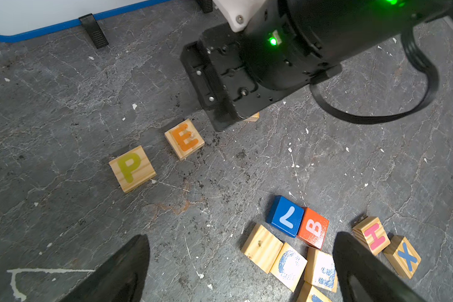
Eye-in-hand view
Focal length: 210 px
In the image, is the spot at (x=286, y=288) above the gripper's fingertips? No.
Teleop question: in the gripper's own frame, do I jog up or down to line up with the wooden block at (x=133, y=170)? You'd move down.
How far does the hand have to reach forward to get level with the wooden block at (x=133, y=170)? Roughly 9.3 cm ahead of the tips.
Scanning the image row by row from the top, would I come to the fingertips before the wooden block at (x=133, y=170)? No.
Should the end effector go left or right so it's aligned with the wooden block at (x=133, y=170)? Looks like left.
